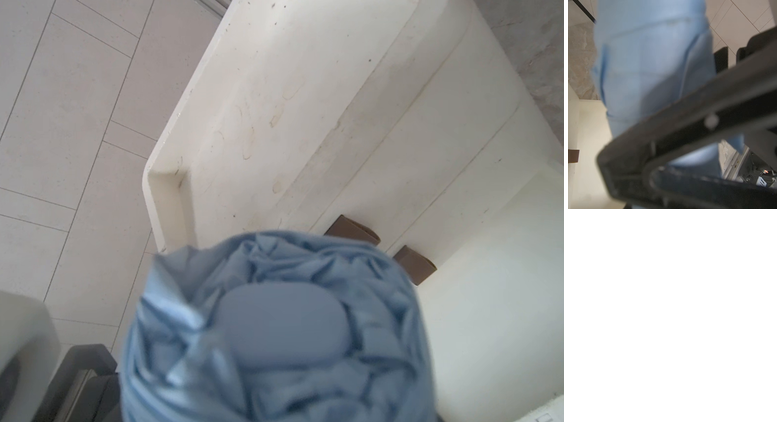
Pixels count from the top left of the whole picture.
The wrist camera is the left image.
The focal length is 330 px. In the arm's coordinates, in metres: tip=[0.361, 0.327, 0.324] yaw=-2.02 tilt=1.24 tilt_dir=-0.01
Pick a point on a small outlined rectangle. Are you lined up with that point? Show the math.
Small outlined rectangle: at (544, 418)
Going straight down, the gripper lands at: (541, 403)
Gap right in the image: about -0.001 m
Gap up in the image: about -0.007 m
Image right, in the arm's axes = (cos(yaw), sin(yaw)) = (cos(-2.02), sin(-2.02)) = (-0.434, -0.901)
Image up, in the arm's axes = (-sin(yaw), cos(yaw)) = (0.901, -0.434)
Move = gap right * image right + gap up * image up = -0.001 * (-0.434, -0.901) + (-0.007) * (0.901, -0.434) = (-0.006, 0.004) m
Goal = tip + move = (0.361, 0.327) + (-0.006, 0.004) = (0.355, 0.331) m
Distance to move = sqrt((-0.006)^2 + 0.004^2) = 0.007 m
Lined up (within 0.02 m)? 0.007 < 0.02, so yes
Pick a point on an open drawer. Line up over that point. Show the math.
Open drawer: at (554, 277)
Going straight down, the gripper lands at: (541, 403)
Gap right in the image: about 0.021 m
Gap up in the image: about 0.090 m
Image right, in the arm's axes = (cos(yaw), sin(yaw)) = (cos(-2.02), sin(-2.02)) = (-0.434, -0.901)
Image up, in the arm's axes = (-sin(yaw), cos(yaw)) = (0.901, -0.434)
Move = gap right * image right + gap up * image up = 0.021 * (-0.434, -0.901) + 0.090 * (0.901, -0.434) = (0.072, -0.058) m
Goal = tip + move = (0.361, 0.327) + (0.072, -0.058) = (0.433, 0.269) m
Distance to move = sqrt(0.072^2 + (-0.058)^2) = 0.092 m
Lined up before moving (within 0.02 m)? 0.092 >= 0.02, so no
